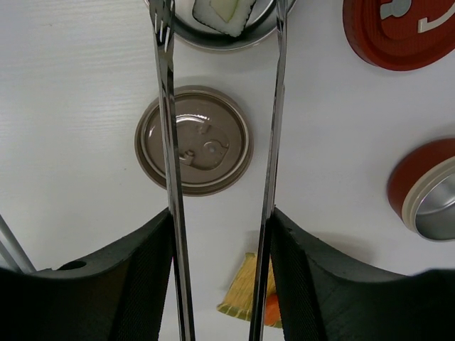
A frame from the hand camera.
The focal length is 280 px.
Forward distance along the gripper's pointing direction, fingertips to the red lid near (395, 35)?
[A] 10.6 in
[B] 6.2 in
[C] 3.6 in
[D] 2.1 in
B

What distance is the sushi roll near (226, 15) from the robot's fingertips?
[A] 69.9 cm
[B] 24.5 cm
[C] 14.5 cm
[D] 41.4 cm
C

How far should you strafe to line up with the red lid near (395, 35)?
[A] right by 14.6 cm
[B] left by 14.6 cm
A

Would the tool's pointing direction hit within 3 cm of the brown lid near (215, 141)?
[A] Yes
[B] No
B

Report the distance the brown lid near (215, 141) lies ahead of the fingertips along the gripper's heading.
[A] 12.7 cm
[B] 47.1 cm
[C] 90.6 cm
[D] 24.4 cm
A

